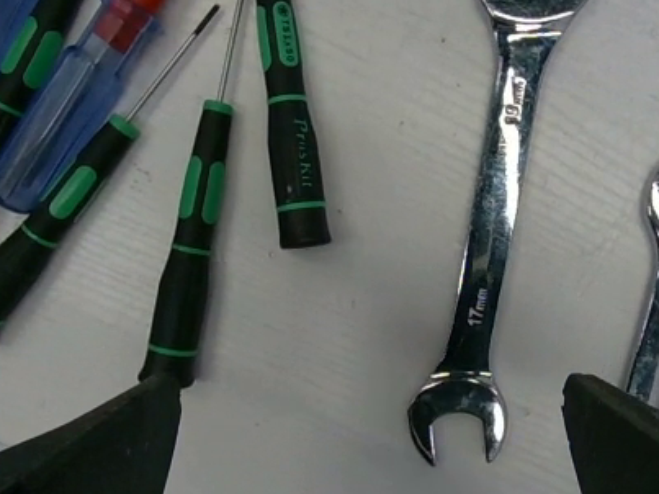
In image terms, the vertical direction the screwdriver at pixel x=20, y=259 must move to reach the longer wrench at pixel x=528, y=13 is up.
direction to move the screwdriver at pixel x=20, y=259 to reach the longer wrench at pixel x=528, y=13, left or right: right
